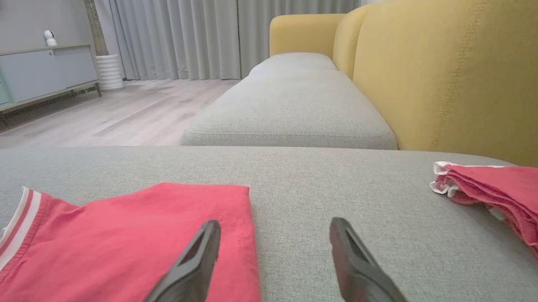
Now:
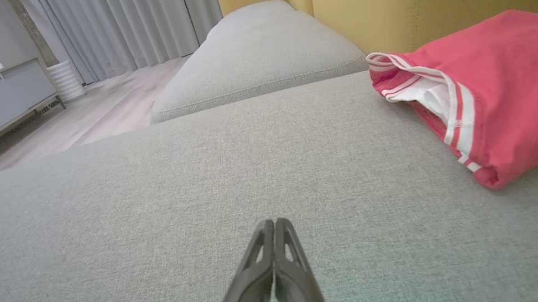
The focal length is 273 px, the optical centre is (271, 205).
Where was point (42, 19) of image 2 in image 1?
[106, 13]
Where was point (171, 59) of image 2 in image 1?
[211, 79]
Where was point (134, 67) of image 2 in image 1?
[175, 76]
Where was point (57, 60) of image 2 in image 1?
[107, 52]
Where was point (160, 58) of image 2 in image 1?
[201, 75]
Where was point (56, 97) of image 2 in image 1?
[95, 84]
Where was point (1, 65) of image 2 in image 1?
[55, 43]
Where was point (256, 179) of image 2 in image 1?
[273, 234]
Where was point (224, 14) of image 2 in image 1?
[271, 54]
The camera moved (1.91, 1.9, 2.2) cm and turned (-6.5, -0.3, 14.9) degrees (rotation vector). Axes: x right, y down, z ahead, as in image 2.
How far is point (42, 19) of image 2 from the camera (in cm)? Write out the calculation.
Same point in image 1: (106, 13)
Lens distortion: too large to triangulate
Depth by eye: about 288.2 cm
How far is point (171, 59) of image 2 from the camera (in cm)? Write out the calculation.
Same point in image 1: (211, 79)
Lens distortion: small
With the camera's turn undone = (211, 79) rotated by (6.5, 0.3, -14.9) degrees = (173, 61)
Disparity in x = 173 - 171 = 2 px, too small to triangulate
Depth by eye: about 343.0 cm
